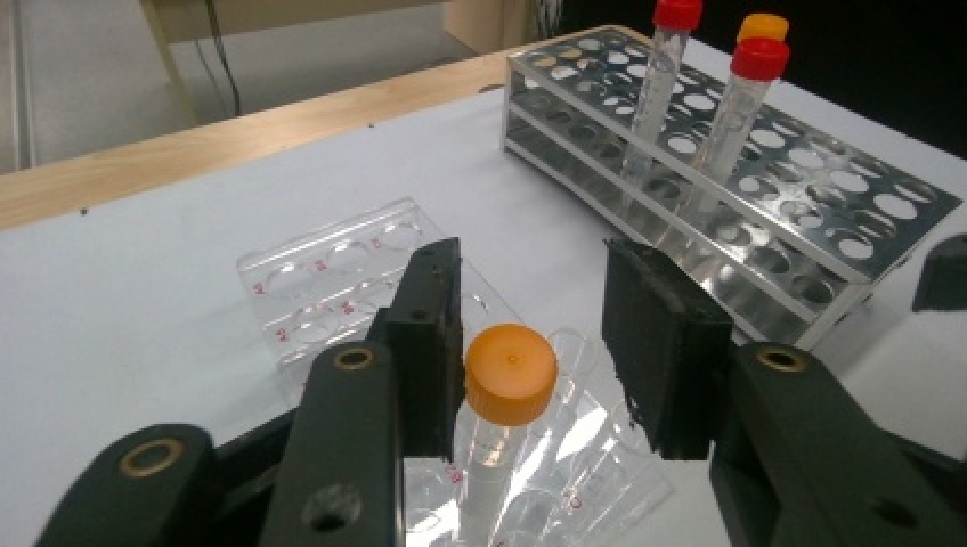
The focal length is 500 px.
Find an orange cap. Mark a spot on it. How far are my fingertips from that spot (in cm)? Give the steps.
Where the fingertips would meet: pixel (527, 282), depth ≈ 11.2 cm
Orange cap: pixel (509, 370), depth ≈ 10.7 cm
Forward = object depth - fingertip depth = 10.7 - 11.2 = -0.5 cm
Right of the fingertips ≈ -0.4 cm
Down from the fingertips ≈ 1.9 cm
Straight-line distance = √(forward² + right² + down²) = √((-0.5)² + (-0.4)² + 1.9²) = 2.0 cm
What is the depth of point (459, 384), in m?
0.11
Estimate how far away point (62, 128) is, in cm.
161.1
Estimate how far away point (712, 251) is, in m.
0.26
